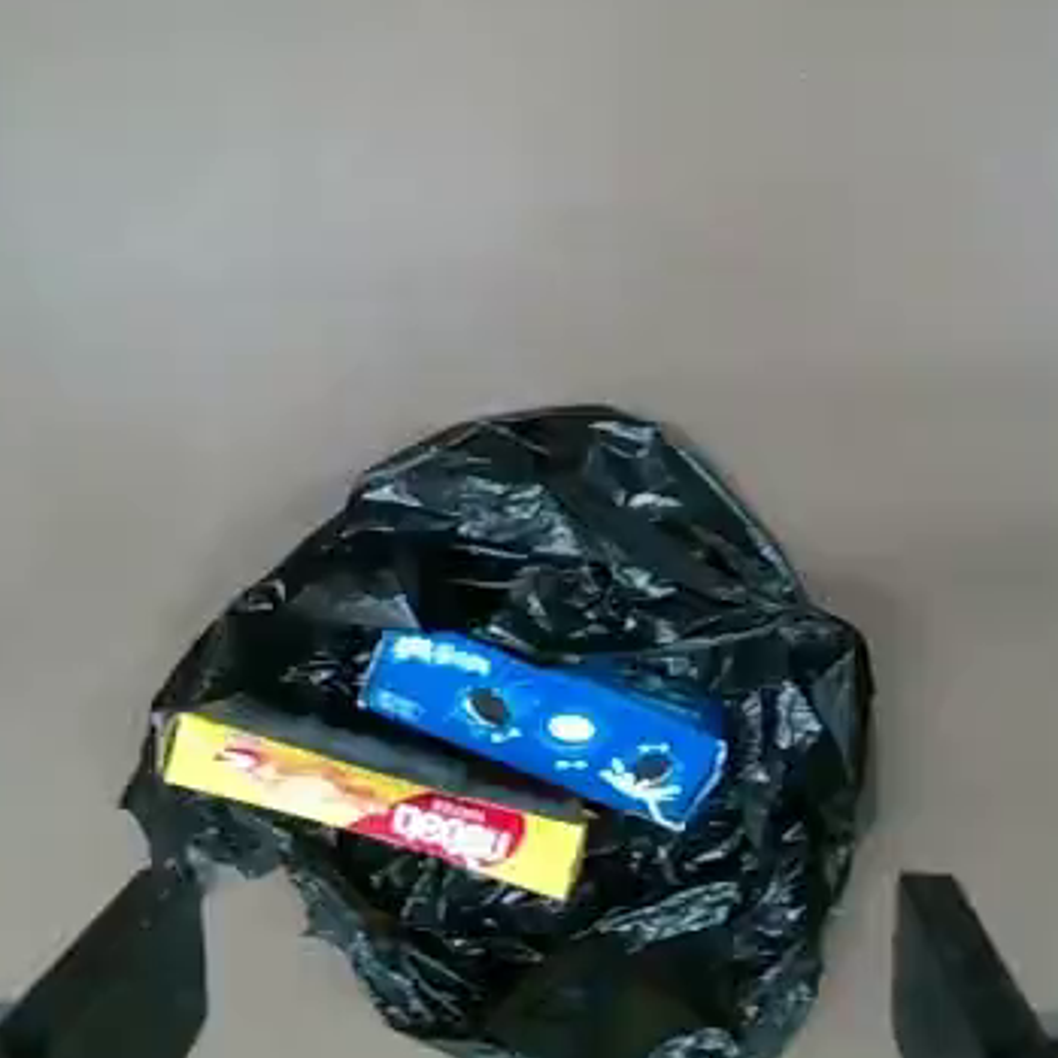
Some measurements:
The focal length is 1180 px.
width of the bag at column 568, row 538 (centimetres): 32.8
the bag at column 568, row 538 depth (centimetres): 53.0
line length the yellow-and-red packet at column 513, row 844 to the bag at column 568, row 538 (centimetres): 15.0
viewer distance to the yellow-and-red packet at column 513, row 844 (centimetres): 55.6
